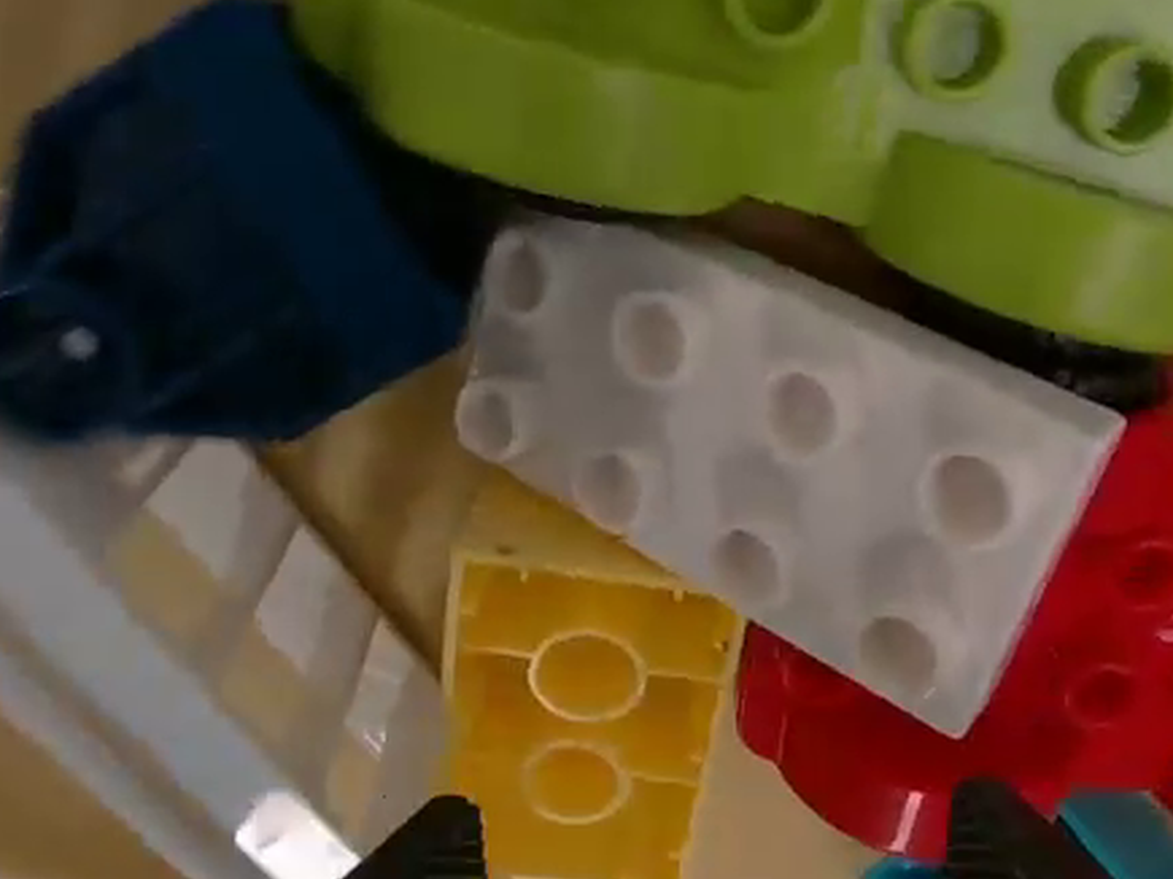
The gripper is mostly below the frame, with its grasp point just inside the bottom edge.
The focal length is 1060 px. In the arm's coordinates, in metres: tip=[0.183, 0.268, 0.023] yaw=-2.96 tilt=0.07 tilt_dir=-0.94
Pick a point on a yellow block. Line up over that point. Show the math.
Yellow block: at (583, 726)
Going straight down, the gripper lands at: (722, 675)
Error right in the picture ≈ -0.017 m
Error up in the picture ≈ -0.009 m
Picture right, in the arm's axes = (cos(yaw), sin(yaw)) = (cos(-2.96), sin(-2.96)) = (-0.984, -0.181)
Picture up, in the arm's axes = (-sin(yaw), cos(yaw)) = (0.181, -0.984)
Move = error right × picture right + error up × picture up = -0.017 × (-0.984, -0.181) + (-0.009) × (0.181, -0.984) = (0.015, 0.012) m
New position = tip + move = (0.183, 0.268) + (0.015, 0.012) = (0.198, 0.280) m
Length of the move = √(0.015² + 0.012²) = 0.019 m
Already lined up (within 0.02 m)? 0.019 < 0.02, so yes
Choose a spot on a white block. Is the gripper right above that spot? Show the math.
White block: at (769, 440)
Going straight down, the gripper lands at: (722, 675)
Error right in the picture ≈ 0.005 m
Error up in the picture ≈ 0.032 m
Picture right, in the arm's axes = (cos(yaw), sin(yaw)) = (cos(-2.96), sin(-2.96)) = (-0.984, -0.181)
Picture up, in the arm's axes = (-sin(yaw), cos(yaw)) = (0.181, -0.984)
Move = error right × picture right + error up × picture up = 0.005 × (-0.984, -0.181) + 0.032 × (0.181, -0.984) = (0.001, -0.032) m
New position = tip + move = (0.183, 0.268) + (0.001, -0.032) = (0.184, 0.236) m
Length of the move = √(0.001² + (-0.032)²) = 0.032 m
Lined up (within 0.02 m)? 0.032 ≥ 0.02, so no
